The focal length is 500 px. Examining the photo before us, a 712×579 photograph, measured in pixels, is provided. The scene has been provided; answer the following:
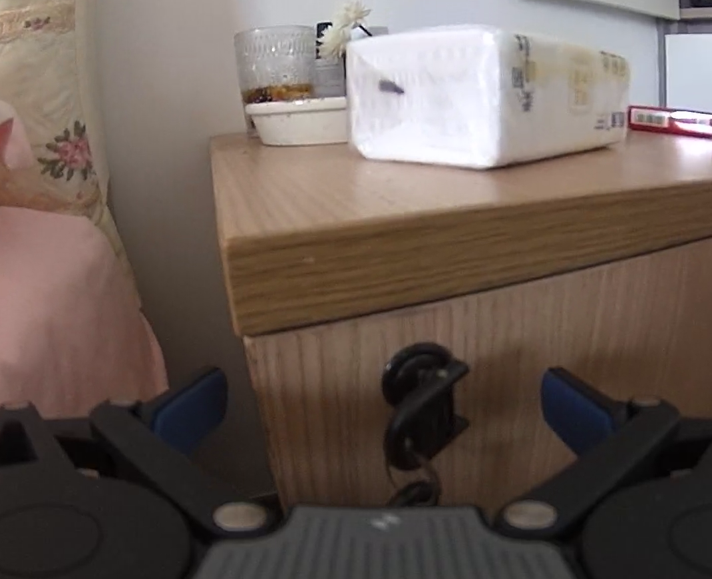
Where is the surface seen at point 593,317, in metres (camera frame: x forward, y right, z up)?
(0.162, 0.085, -0.011)

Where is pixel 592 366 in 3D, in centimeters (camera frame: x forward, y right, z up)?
(17.2, 9.0, -3.0)

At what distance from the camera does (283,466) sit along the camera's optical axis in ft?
0.467

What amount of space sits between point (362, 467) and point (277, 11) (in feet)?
1.650

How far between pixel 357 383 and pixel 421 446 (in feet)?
0.087

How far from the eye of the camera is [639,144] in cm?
26.8

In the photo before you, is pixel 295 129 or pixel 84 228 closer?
pixel 295 129

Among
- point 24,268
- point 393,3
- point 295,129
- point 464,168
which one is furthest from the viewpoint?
point 393,3

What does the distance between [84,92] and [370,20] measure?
33.2 centimetres

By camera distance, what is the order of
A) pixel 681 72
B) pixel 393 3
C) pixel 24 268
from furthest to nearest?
pixel 681 72 > pixel 393 3 > pixel 24 268

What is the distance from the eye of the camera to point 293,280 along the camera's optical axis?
12.0 cm

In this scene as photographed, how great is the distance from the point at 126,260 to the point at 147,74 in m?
0.204

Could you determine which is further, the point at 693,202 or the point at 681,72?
the point at 681,72

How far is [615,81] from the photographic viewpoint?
218 mm

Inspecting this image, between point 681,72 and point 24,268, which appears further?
point 681,72

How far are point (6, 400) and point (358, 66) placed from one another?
208 millimetres

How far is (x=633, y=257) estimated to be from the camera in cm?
15.9

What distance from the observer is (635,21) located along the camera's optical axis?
0.607 m

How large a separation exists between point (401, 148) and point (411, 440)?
5.01 inches

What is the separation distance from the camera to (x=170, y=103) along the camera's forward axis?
0.487 meters

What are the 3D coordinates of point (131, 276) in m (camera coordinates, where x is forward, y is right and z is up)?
(0.470, -0.231, 0.010)

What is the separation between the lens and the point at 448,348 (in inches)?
5.72

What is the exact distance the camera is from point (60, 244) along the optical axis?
29.1 centimetres
